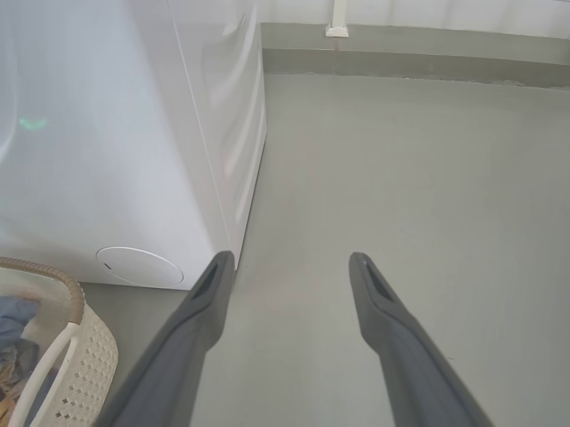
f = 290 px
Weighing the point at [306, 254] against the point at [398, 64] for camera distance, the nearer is the point at [306, 254].
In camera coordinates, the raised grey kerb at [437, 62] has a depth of 0.92 meters.
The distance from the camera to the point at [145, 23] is 0.18 meters.
